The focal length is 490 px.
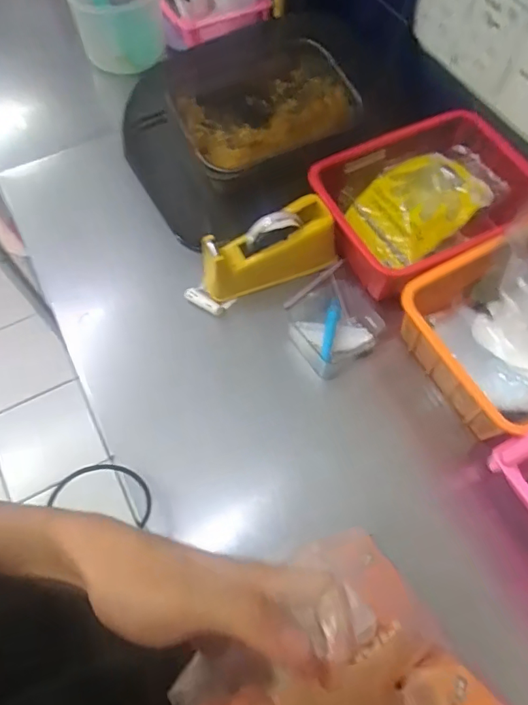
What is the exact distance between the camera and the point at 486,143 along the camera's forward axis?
2.539ft

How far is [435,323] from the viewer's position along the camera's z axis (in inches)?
27.10

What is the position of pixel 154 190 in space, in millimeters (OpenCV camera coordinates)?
(-226, -334, 1001)

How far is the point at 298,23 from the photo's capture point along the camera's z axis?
844 millimetres

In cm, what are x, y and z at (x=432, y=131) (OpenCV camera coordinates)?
(26.6, -35.0, 76.9)

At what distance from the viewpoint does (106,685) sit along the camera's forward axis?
0.799ft

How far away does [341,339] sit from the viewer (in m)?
0.72

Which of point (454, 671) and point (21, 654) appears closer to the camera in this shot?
point (21, 654)

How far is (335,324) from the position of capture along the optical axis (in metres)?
0.69

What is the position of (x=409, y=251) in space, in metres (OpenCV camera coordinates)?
(0.212, -0.148, 0.710)

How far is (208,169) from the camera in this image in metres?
0.78

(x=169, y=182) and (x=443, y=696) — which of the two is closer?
(x=443, y=696)

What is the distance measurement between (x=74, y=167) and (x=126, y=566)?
2.856ft

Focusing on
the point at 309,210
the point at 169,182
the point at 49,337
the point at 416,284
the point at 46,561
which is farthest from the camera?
the point at 49,337

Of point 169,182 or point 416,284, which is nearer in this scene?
point 416,284

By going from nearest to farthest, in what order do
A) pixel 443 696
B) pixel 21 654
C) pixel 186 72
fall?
pixel 21 654 < pixel 443 696 < pixel 186 72

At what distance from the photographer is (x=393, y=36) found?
0.87 metres

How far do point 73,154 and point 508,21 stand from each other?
727 millimetres

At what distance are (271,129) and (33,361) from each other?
139.6 cm

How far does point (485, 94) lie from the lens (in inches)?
28.89

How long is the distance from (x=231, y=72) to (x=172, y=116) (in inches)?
5.11

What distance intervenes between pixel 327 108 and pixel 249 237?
0.953 ft

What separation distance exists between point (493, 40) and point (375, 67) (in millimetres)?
267
